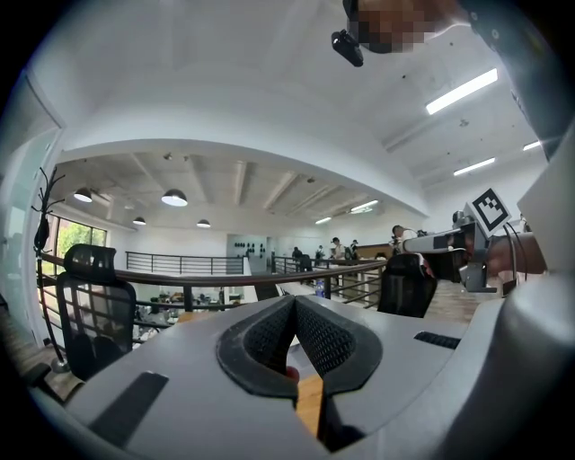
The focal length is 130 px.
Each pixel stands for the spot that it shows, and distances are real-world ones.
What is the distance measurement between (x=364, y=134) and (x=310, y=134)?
1.598 meters

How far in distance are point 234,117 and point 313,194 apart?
4.343 m

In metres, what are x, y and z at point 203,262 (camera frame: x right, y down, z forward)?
(-3.862, 1.474, 5.219)

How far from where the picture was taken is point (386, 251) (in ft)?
15.100

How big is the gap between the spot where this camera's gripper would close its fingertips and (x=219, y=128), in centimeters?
164.5

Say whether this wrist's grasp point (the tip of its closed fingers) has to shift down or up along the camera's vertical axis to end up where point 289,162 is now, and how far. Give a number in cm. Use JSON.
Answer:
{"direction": "up", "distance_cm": 80.7}

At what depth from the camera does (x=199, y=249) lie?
524.5cm

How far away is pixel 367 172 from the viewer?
78.88 inches

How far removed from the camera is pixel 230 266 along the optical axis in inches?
224.55

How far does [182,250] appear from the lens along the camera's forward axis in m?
4.916

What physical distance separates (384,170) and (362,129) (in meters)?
0.995

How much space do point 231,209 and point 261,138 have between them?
5249 mm

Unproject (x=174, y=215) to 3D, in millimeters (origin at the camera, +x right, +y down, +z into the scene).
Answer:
(-5131, -613, 4835)

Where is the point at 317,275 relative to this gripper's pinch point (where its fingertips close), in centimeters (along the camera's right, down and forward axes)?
(25.3, 41.8, 121.5)

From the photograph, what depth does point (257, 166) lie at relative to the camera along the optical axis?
393.6 centimetres

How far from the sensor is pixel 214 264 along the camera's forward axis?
5.434m

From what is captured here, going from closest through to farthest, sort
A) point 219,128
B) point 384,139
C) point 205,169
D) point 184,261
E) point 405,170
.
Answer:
1. point 219,128
2. point 384,139
3. point 405,170
4. point 205,169
5. point 184,261

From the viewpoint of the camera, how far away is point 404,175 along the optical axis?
9.435ft

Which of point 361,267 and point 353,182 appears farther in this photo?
point 353,182

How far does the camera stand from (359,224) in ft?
18.494

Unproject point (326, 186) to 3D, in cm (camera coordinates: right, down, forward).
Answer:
(122.3, -151.3, 458.8)

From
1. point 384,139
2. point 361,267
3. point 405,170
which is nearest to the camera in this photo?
point 361,267

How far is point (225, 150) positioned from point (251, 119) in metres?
0.528

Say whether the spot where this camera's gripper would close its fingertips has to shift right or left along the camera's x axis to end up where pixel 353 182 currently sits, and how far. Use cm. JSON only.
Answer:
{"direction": "right", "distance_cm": 89.5}

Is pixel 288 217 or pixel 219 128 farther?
pixel 288 217

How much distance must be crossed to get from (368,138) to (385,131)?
54.9 centimetres

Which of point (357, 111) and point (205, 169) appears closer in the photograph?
point (357, 111)
